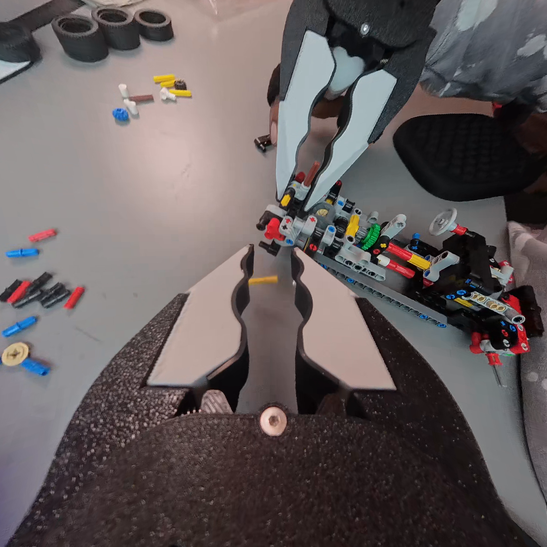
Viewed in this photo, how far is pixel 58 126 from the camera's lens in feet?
0.702

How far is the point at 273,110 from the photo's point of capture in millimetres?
180

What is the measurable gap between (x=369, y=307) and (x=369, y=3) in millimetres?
182

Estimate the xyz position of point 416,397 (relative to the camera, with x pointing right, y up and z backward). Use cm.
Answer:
(3.8, -3.3, -6.0)

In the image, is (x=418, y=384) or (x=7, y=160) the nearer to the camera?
(x=418, y=384)

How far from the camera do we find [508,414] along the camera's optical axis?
0.583ft

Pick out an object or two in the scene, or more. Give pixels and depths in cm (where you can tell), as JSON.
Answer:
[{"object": "yellow axle", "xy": [263, 279], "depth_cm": 18.4}, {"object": "partly built lego chassis", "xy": [385, 266], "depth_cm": 19.2}, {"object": "grey table", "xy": [148, 177], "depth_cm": 20.9}, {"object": "black mesh seat", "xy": [461, 157]}]

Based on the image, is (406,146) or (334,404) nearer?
(334,404)

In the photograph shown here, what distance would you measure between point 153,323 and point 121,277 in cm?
11.4

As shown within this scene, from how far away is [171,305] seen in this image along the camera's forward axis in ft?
0.294

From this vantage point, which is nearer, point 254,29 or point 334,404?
point 334,404

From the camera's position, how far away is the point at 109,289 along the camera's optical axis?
6.55 inches

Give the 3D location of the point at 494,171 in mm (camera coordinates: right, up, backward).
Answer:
(257, 118, -267)

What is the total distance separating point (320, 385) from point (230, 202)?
18.4 cm

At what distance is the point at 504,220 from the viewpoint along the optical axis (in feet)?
0.872

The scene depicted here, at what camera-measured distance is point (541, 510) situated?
0.508ft

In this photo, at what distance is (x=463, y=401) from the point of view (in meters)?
0.176

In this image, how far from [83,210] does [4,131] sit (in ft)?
0.369
